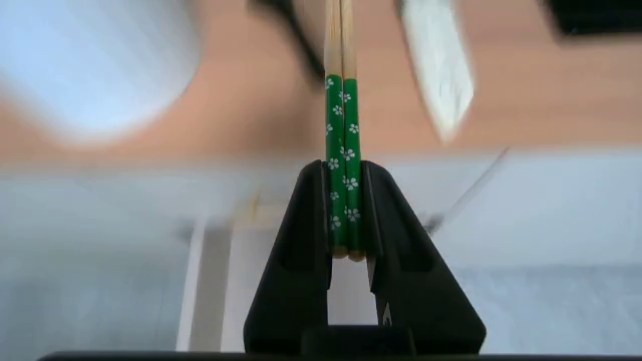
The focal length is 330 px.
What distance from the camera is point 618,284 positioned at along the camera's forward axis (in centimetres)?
90.2

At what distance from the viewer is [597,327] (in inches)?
33.94

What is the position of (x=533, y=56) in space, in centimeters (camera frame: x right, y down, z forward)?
(19.6, -11.3, 30.0)

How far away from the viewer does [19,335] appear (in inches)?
37.79

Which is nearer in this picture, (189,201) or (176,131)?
(176,131)

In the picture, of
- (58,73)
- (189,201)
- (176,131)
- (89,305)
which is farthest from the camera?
(89,305)

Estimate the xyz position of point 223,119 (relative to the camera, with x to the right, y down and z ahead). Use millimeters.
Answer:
(-83, -51, 283)

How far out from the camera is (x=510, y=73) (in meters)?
0.293

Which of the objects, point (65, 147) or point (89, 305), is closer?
point (65, 147)

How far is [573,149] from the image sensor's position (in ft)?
0.865

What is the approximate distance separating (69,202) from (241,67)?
26.4 cm

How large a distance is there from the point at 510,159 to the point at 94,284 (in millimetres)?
1157

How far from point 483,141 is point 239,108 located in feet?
0.674

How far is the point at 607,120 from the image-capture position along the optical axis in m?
0.269

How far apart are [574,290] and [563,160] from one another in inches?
32.64

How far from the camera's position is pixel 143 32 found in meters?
0.213

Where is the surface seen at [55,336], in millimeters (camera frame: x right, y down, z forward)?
(-771, 461, 951)

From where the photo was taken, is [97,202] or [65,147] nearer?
[65,147]

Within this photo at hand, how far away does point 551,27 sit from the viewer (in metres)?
0.312

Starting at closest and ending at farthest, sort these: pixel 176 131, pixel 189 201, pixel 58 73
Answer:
pixel 58 73 < pixel 176 131 < pixel 189 201

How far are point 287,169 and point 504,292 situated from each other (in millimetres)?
897

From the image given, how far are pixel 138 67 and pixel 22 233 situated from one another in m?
0.465

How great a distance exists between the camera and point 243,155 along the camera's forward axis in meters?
0.268
